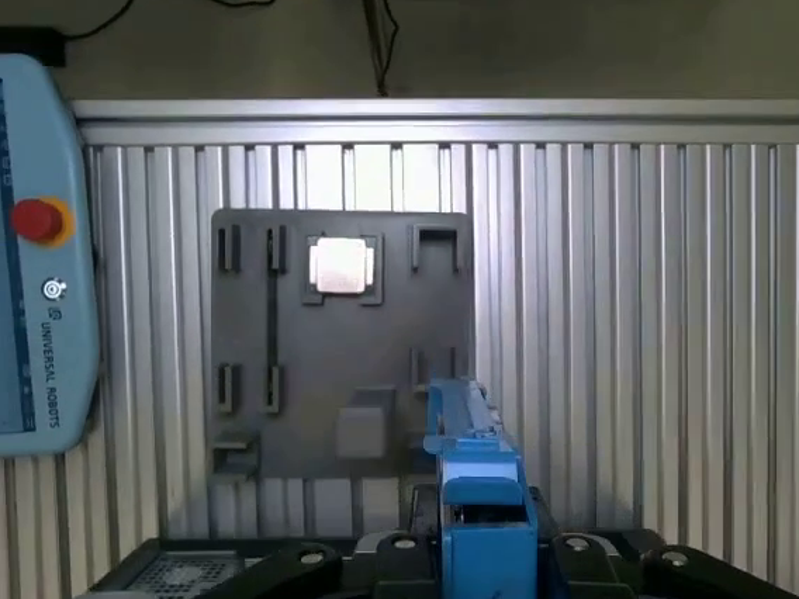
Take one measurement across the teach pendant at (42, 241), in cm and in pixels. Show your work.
Actual size ≈ 28.7 cm
Opposite edges: (42, 65), (42, 453)
Size in the image = 453 - 65 = 388 px
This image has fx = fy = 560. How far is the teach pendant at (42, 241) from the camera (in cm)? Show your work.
Distance from the camera = focal length * actual size / size in the image = 560 * 28.7 / 388 = 41.4 cm
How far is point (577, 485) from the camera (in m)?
0.47
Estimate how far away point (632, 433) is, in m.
0.47
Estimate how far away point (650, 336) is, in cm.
46.3
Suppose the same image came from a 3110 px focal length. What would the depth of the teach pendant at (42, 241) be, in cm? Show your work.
Distance from the camera = focal length * actual size / size in the image = 3110 * 28.7 / 388 = 230.0 cm
